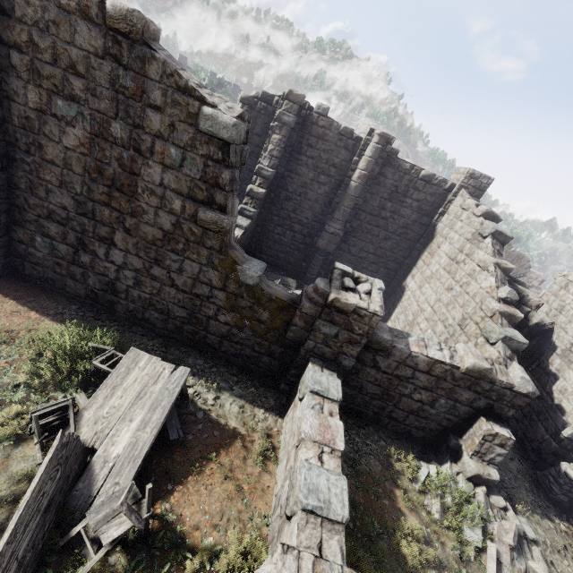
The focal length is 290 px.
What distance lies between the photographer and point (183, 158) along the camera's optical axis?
6051 mm

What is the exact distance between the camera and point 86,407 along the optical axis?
5.21 metres

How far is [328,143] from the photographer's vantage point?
13906mm

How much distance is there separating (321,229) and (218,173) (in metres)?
9.92

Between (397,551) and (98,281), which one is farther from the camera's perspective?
(98,281)

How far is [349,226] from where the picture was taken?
50.6ft

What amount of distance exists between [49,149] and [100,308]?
4020mm

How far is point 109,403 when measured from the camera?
5.31m

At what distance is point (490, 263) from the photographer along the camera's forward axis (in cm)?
963

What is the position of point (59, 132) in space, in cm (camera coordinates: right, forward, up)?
(-486, 613, 330)

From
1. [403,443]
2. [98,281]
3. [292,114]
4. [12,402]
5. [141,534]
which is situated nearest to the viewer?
[141,534]

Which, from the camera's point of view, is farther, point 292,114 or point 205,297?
point 292,114

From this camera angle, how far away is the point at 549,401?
35.2ft

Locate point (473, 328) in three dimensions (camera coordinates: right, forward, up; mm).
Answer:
(6012, 9227, -1341)

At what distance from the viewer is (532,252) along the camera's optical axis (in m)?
61.3

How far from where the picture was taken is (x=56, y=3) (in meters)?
5.17

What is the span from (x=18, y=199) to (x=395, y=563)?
1130 centimetres

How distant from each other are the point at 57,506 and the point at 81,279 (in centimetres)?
537

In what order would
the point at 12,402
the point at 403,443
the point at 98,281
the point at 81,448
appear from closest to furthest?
the point at 81,448 → the point at 12,402 → the point at 98,281 → the point at 403,443

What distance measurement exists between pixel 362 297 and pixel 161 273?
511 centimetres

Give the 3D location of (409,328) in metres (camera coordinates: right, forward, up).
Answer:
(5.53, 12.87, -1.87)

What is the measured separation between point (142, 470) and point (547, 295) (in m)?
16.9

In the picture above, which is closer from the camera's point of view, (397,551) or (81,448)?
(81,448)
